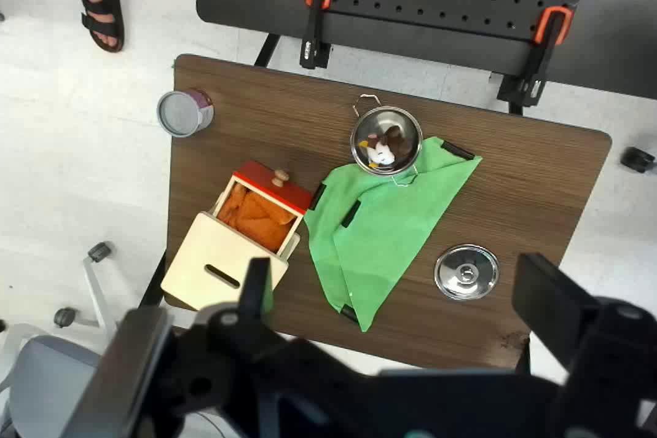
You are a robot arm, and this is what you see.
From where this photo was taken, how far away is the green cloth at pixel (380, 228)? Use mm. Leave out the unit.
702
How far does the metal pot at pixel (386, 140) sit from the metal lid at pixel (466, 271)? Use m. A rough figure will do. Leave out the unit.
0.25
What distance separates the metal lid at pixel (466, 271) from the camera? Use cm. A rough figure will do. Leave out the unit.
70
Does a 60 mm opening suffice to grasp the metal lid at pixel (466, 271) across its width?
no
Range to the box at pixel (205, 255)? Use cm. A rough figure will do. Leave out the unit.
67
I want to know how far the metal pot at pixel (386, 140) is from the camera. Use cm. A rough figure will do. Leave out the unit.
62
